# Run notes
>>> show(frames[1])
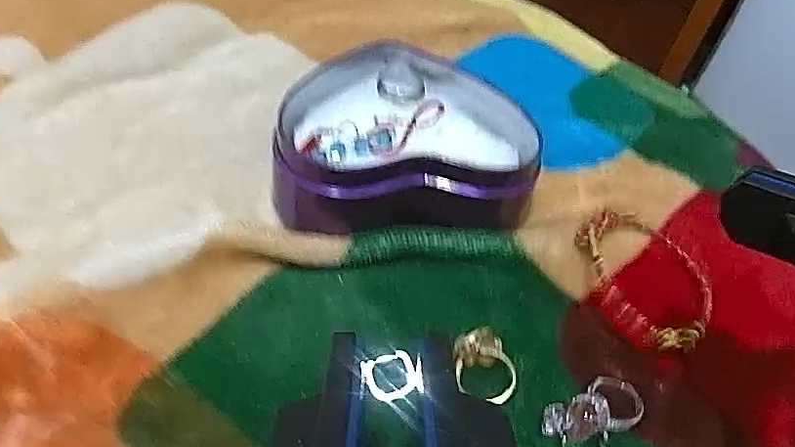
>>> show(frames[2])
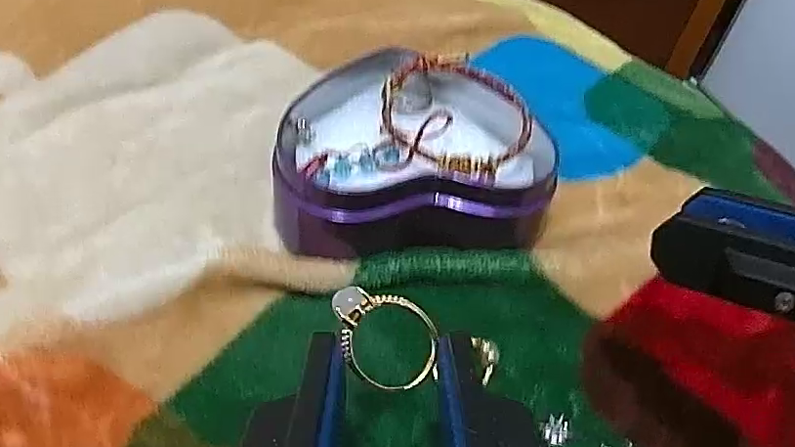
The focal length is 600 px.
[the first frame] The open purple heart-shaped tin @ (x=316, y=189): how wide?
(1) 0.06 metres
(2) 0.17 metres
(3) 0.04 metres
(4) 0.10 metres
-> 4
